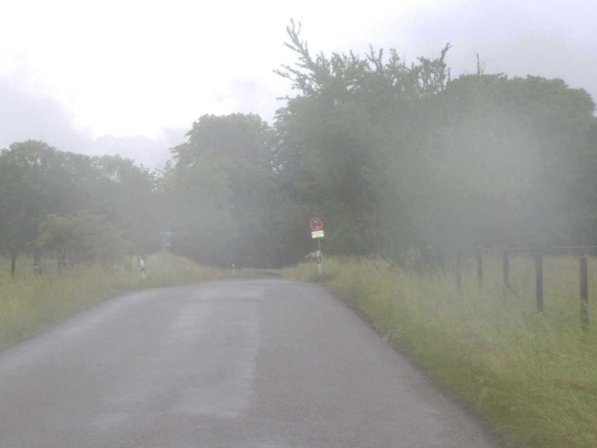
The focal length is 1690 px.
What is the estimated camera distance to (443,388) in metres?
16.4

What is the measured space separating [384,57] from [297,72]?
138 inches

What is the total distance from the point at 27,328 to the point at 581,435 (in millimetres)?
16051

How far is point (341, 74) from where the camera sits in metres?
56.1

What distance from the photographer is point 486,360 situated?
49.3 feet

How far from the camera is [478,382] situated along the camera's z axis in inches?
662

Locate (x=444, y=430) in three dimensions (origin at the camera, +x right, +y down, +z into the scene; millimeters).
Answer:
(1103, 1552, 12746)

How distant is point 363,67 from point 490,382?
38.9 meters

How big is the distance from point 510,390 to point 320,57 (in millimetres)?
42127

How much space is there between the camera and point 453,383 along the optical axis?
57.2 ft

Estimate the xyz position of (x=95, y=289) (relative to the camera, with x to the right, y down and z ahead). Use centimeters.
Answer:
(-431, 138, 3585)

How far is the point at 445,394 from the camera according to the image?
1579cm

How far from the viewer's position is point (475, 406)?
50.8ft

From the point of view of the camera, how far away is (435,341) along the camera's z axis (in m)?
21.1

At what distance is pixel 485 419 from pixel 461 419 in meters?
0.50

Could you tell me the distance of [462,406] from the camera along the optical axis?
14.9m

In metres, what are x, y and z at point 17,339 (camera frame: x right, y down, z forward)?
(-3.96, 1.61, 23.72)
